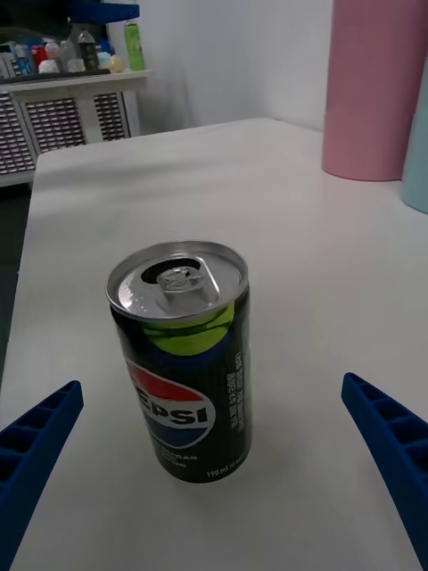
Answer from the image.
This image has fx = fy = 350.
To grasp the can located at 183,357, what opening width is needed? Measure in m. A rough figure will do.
That'd be about 0.05 m.
